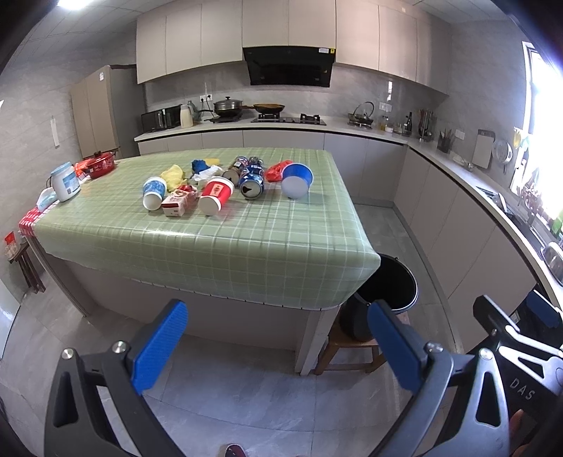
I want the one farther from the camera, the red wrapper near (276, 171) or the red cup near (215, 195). red wrapper
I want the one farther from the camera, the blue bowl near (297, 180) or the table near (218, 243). blue bowl
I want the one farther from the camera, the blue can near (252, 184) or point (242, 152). point (242, 152)
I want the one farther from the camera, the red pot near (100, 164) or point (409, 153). point (409, 153)
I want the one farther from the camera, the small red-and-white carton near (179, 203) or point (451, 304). point (451, 304)
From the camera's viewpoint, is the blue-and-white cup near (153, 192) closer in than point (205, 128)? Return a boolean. True
